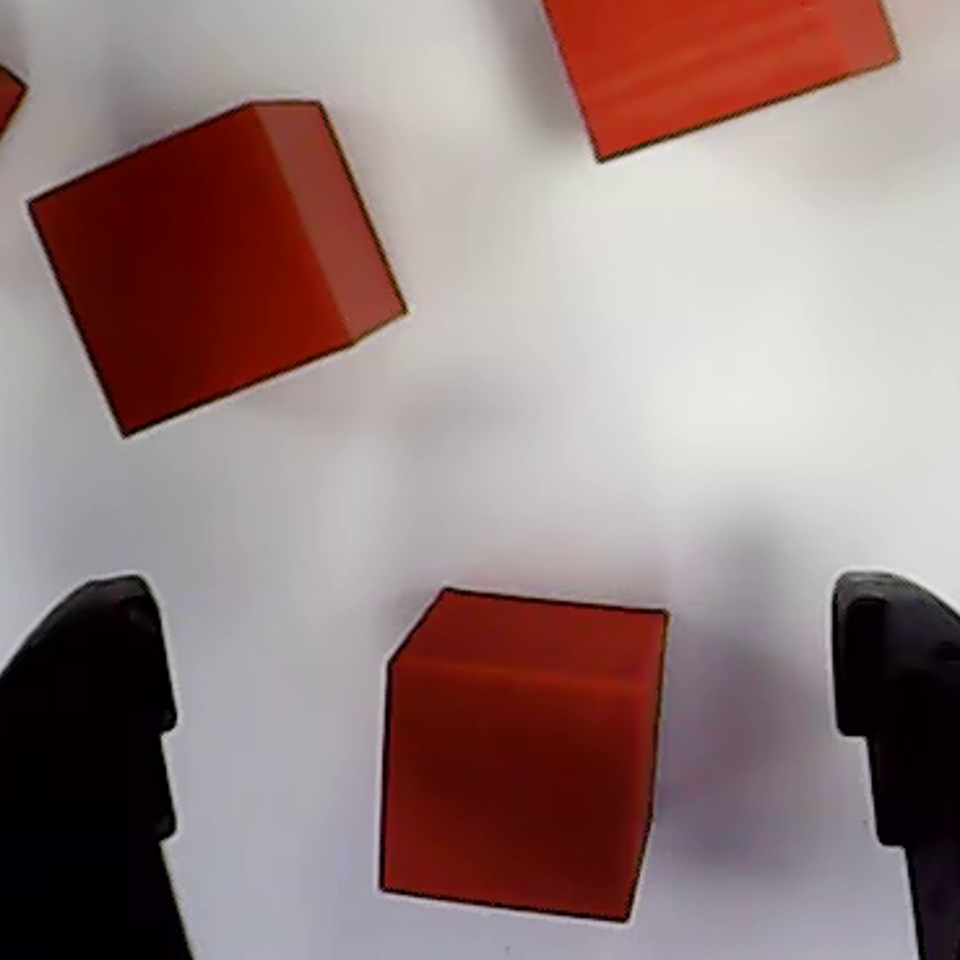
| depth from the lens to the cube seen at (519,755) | 11.4 cm. |
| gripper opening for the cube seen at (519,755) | 2.3 cm. |
